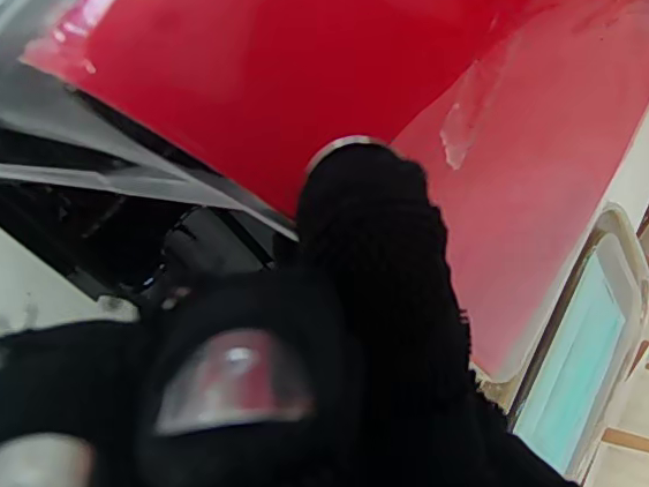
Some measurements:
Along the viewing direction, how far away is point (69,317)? Point (69,317) sits about 0.192 m away.
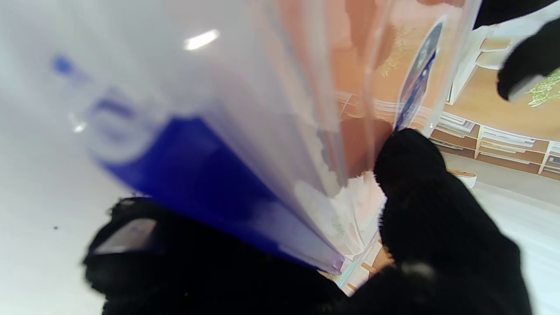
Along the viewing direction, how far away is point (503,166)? Point (503,166) sits about 0.545 m away.
